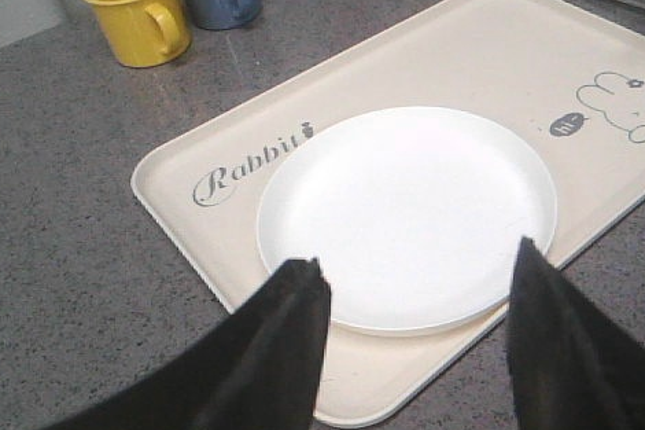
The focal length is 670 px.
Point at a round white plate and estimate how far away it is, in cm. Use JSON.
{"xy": [412, 201], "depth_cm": 43.3}
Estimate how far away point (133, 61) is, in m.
0.577
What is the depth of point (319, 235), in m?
0.416
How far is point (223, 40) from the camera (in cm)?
60.7
